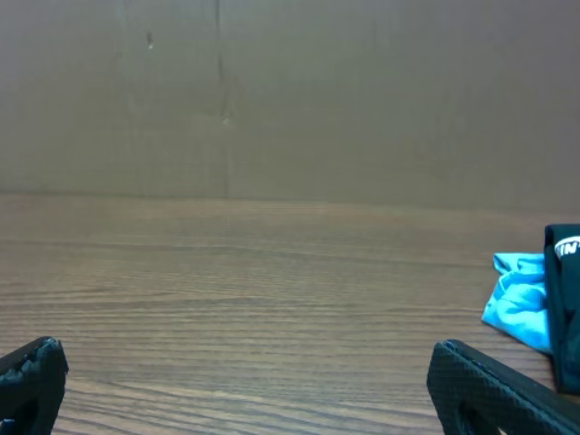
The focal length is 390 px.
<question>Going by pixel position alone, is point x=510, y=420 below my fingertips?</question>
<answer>yes</answer>
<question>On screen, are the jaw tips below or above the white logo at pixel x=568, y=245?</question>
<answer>below</answer>
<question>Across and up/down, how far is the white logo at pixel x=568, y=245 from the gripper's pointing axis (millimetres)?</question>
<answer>right 290, down 99</answer>
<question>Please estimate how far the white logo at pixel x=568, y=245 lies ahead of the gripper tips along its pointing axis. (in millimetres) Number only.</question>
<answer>239</answer>
